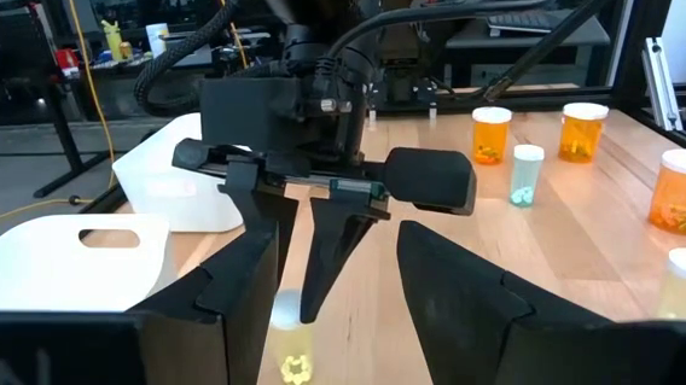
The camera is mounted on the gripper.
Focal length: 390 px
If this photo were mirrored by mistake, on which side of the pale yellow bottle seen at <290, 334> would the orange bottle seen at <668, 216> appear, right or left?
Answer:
Left
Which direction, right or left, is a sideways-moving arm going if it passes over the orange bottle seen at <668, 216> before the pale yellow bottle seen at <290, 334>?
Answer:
Left
